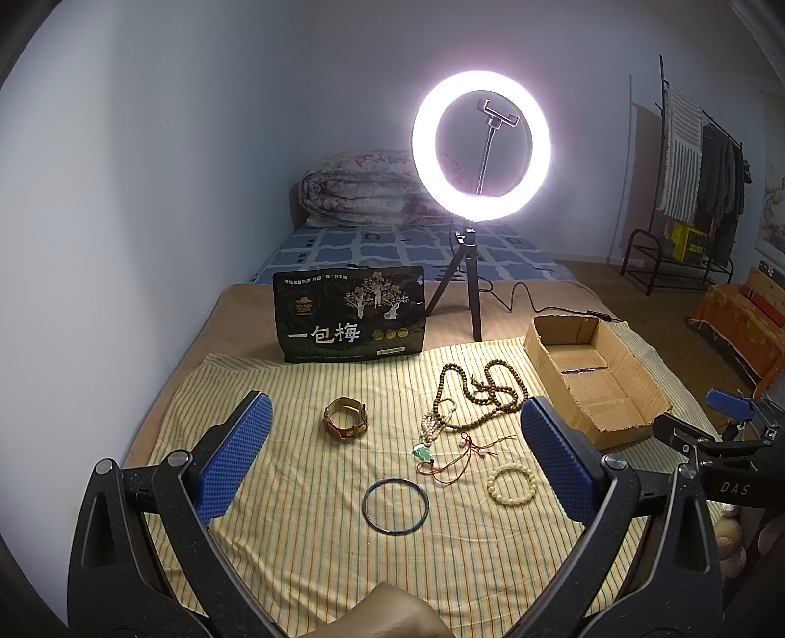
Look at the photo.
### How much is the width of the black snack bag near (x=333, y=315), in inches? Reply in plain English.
Close to 5.7 inches.

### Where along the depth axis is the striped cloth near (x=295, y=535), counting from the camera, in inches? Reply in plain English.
Depth: 9.2 inches.

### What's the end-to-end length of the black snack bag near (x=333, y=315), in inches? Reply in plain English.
Around 9.0 inches, longest side.

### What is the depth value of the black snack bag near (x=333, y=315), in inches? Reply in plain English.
Approximately 17.9 inches.

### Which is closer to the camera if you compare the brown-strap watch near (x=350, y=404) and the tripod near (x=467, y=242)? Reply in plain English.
The brown-strap watch.

